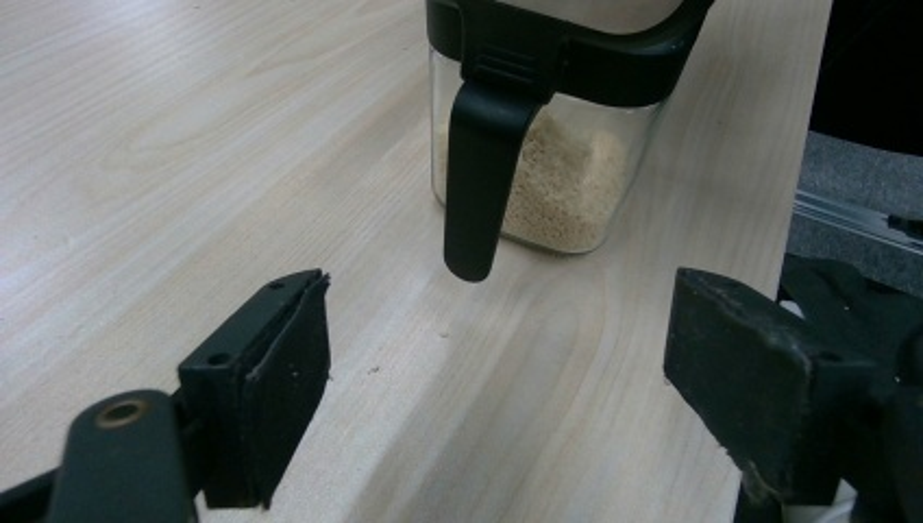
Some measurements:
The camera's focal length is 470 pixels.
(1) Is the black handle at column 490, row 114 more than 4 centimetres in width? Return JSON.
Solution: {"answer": false}
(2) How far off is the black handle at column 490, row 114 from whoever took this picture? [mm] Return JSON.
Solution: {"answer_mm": 110}
